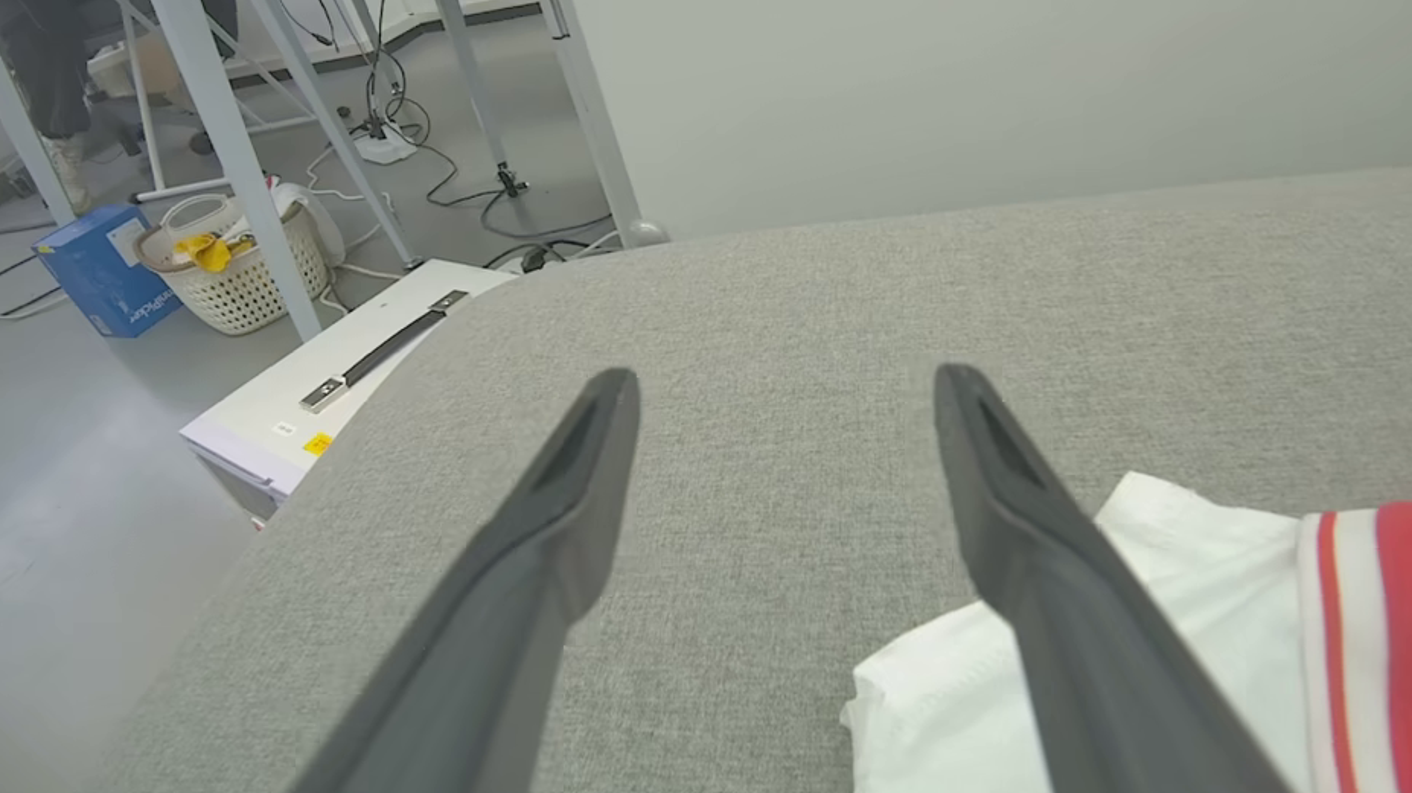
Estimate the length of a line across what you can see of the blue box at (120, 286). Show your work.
True size ≈ 19.7 cm
Edges: (80, 218), (146, 329)
Apparent size = √((146 − 80)² + (329 − 218)²) = 129 px
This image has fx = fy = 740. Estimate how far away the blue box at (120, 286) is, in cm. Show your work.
Distance = focal length × true size / apparent size = 740 × 19.7 / 129 = 113.0 cm
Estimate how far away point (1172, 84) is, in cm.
51.6
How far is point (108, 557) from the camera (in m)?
0.81
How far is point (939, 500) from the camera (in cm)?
22.5
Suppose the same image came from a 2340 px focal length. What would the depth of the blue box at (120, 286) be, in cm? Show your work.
Distance = focal length × true size / apparent size = 2340 × 19.7 / 129 = 357.3 cm
